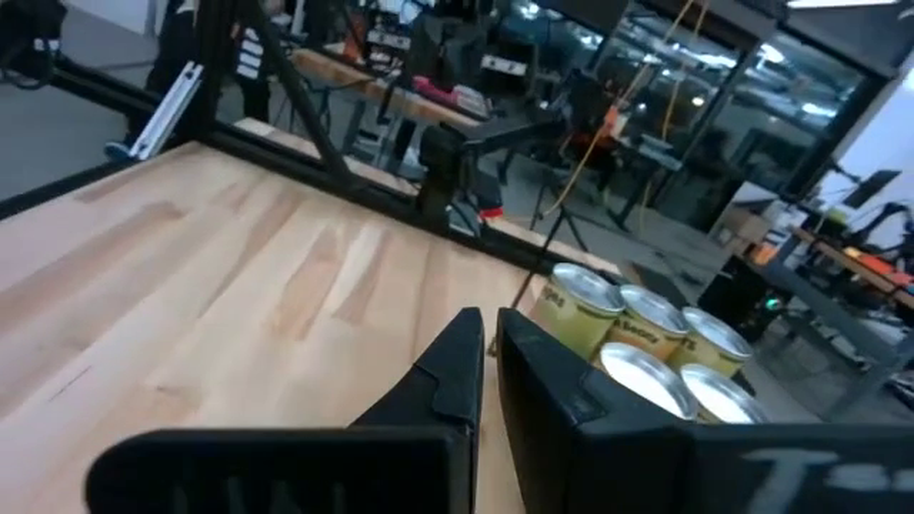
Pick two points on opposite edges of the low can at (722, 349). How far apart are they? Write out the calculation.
Real size ≈ 6.1 cm
Opposite edges: (684, 338), (748, 358)
Size in the image = sqrt((748 - 684)^2 + (358 - 338)^2) = 67 px
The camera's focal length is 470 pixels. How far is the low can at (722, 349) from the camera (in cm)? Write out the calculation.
Distance = focal length * real size / size in the image = 470 * 6.1 / 67 = 42.8 cm
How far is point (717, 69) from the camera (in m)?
4.339
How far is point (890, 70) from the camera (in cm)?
440.6
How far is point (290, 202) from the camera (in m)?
0.633
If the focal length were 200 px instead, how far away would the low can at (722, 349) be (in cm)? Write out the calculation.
Distance = focal length * real size / size in the image = 200 * 6.1 / 67 = 18.2 cm
